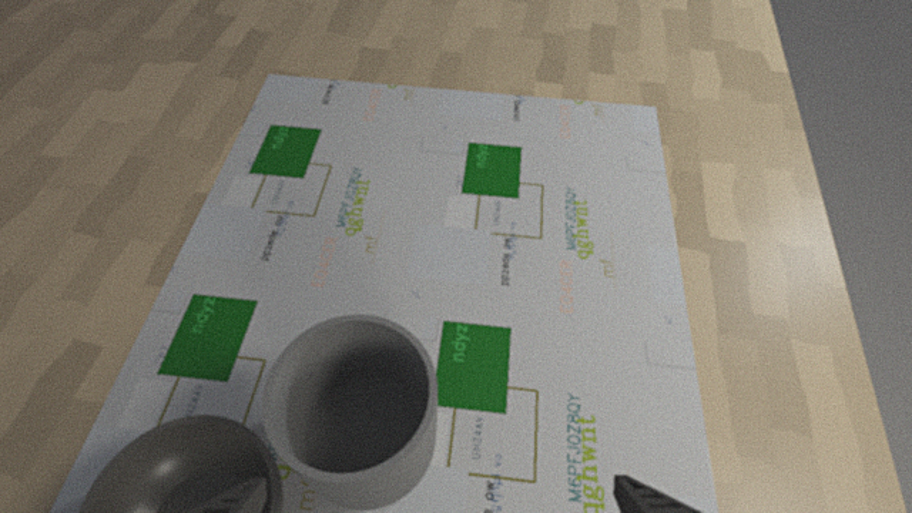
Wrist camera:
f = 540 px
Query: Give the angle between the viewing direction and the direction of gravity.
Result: Around 35 deg.
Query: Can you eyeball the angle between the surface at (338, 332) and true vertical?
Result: Around 0 deg.
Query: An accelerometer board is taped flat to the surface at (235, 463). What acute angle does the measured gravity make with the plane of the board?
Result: Around 51 deg.
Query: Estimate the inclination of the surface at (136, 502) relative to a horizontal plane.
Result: Around 46 deg.
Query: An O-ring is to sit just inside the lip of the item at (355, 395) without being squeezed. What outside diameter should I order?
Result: Around 7.4 cm.
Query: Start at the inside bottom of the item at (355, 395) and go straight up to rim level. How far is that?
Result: Around 6.9 cm.
